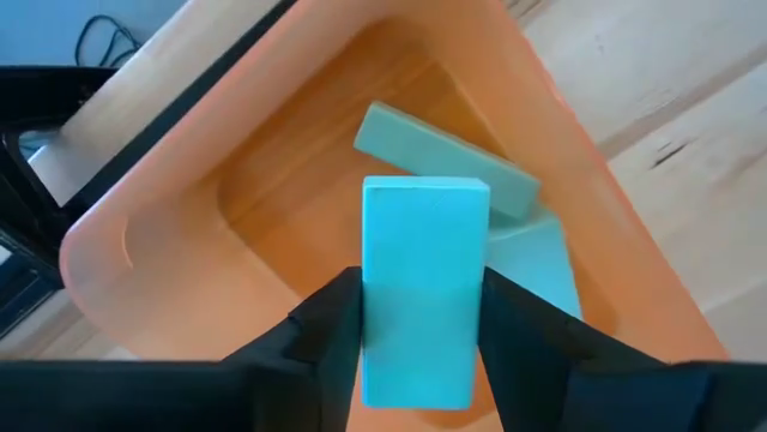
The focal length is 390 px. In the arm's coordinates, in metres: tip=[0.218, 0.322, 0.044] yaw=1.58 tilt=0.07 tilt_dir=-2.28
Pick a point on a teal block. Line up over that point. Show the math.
Teal block: pixel (424, 289)
Spot straight below the gripper: (422, 287)
Gap right in the image ≈ 0.000 m
Gap up in the image ≈ 0.007 m
Image right, in the arm's axes = (cos(yaw), sin(yaw)) = (cos(1.58), sin(1.58)) = (-0.009, 1.000)
Image up, in the arm's axes = (-sin(yaw), cos(yaw)) = (-1.000, -0.009)
Move = gap right * image right + gap up * image up = 0.000 * (-0.009, 1.000) + 0.007 * (-1.000, -0.009) = (-0.007, 0.000) m
Goal = tip + move = (0.218, 0.322) + (-0.007, 0.000) = (0.211, 0.322) m
Distance to move = sqrt((-0.007)^2 + 0.000^2) = 0.007 m
Already lined up (within 0.02 m)? 0.007 < 0.02, so yes
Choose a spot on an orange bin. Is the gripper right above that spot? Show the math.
Orange bin: pixel (156, 215)
Spot straight below the gripper: (422, 287)
Gap right in the image ≈ -0.089 m
Gap up in the image ≈ 0.015 m
Image right, in the arm's axes = (cos(yaw), sin(yaw)) = (cos(1.58), sin(1.58)) = (-0.009, 1.000)
Image up, in the arm's axes = (-sin(yaw), cos(yaw)) = (-1.000, -0.009)
Move = gap right * image right + gap up * image up = -0.089 * (-0.009, 1.000) + 0.015 * (-1.000, -0.009) = (-0.014, -0.089) m
Goal = tip + move = (0.218, 0.322) + (-0.014, -0.089) = (0.204, 0.233) m
Distance to move = sqrt((-0.014)^2 + (-0.089)^2) = 0.090 m
Lined up (within 0.02 m)? 0.090 >= 0.02, so no
